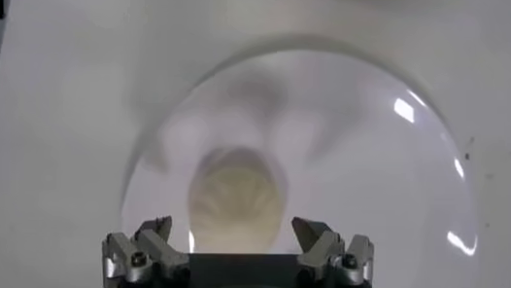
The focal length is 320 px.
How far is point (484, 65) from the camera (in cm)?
31.3
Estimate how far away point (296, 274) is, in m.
0.15
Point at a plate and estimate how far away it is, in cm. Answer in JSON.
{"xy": [370, 142], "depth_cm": 29.9}
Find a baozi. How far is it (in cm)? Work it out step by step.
Position in the image: (236, 201)
Edges: (188, 201), (284, 201)
Apparent size = 284 - 188 = 96 px
Physical size: about 8.7 cm
Depth = focal length * physical size / apparent size = 320 * 8.7 / 96 = 29.0 cm
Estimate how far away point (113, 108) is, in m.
0.28
